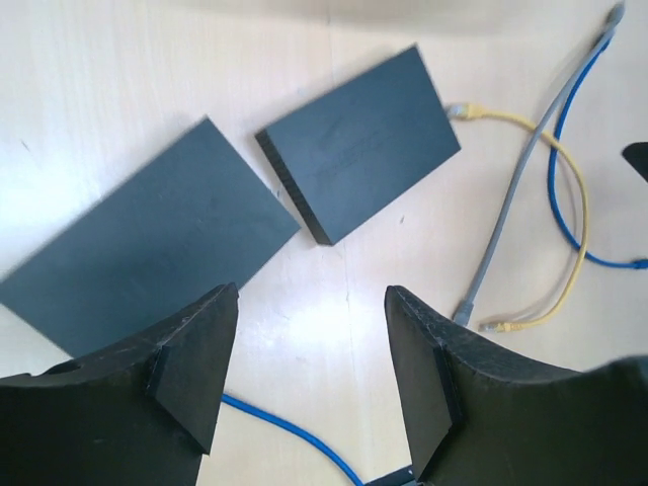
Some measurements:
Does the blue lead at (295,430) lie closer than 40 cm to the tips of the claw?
yes
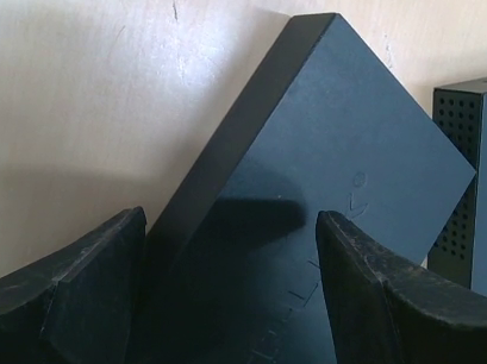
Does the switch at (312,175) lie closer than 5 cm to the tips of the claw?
yes
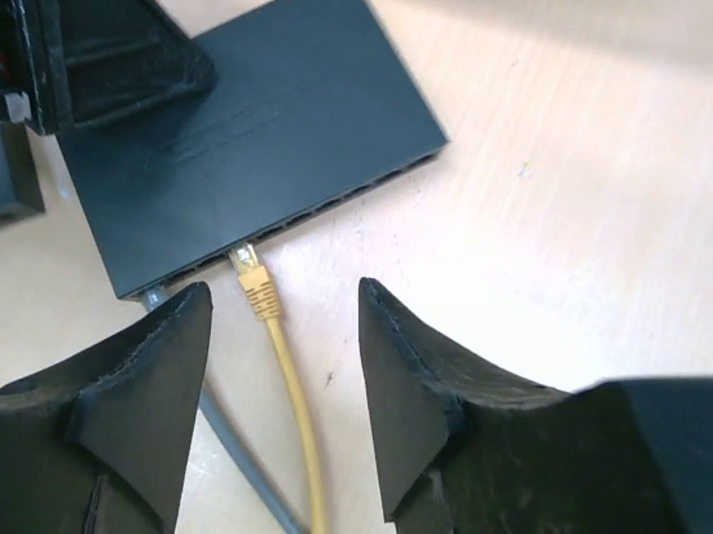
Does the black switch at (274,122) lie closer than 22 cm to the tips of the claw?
yes
